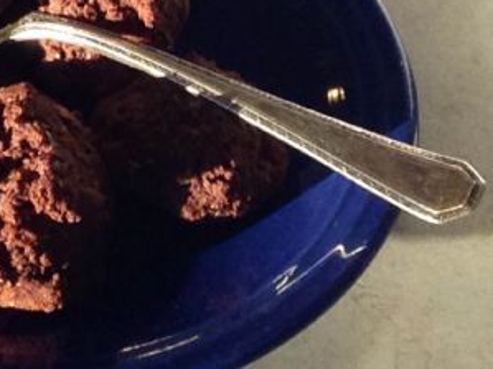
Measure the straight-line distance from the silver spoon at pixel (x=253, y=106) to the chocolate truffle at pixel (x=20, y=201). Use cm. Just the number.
4.7
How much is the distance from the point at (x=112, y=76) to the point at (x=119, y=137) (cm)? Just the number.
1.5
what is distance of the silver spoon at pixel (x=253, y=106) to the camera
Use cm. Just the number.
30.7
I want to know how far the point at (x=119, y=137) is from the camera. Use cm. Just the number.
32.2
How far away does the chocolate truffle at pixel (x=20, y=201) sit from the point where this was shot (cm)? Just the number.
30.2
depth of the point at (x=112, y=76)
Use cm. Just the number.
33.1
